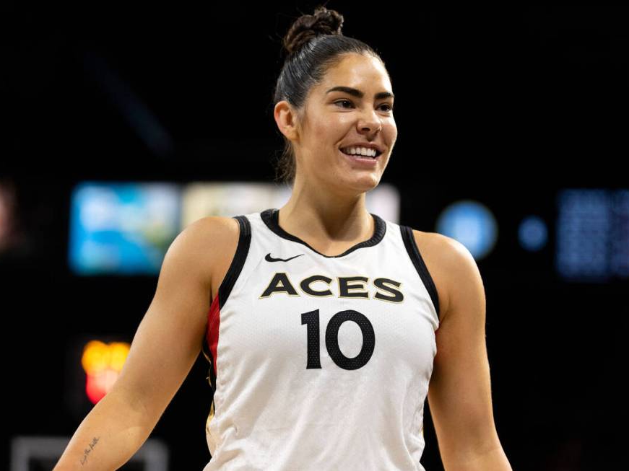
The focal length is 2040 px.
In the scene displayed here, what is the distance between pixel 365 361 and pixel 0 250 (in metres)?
13.1

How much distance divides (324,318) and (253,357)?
0.17m

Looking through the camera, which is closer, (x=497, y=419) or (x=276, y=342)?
(x=276, y=342)

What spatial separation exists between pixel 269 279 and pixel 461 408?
0.55 metres

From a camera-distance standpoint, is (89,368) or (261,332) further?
(89,368)

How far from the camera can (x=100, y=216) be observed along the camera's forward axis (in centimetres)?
1630

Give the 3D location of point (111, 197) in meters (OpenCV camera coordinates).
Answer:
(-1.62, -0.30, 16.26)

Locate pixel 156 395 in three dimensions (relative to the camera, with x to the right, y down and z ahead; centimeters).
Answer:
(-34, 34, 435)

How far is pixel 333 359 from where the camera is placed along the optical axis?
13.4 feet

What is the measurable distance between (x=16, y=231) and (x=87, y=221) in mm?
871

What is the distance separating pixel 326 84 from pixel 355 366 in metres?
0.70

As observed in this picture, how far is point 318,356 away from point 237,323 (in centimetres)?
20

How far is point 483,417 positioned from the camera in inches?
176

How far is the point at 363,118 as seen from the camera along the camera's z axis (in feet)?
14.3

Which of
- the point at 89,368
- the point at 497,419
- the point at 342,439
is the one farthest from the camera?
the point at 497,419

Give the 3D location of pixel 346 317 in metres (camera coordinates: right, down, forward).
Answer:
(0.06, 0.17, 4.16)

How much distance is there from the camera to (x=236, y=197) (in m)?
16.0

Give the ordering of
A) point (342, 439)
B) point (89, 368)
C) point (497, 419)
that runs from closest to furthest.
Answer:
point (342, 439) < point (89, 368) < point (497, 419)

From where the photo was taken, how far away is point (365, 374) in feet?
13.4

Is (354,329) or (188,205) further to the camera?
(188,205)

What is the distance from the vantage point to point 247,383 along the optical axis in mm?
4141

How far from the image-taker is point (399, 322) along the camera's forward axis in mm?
4206

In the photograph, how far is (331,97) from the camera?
4426mm
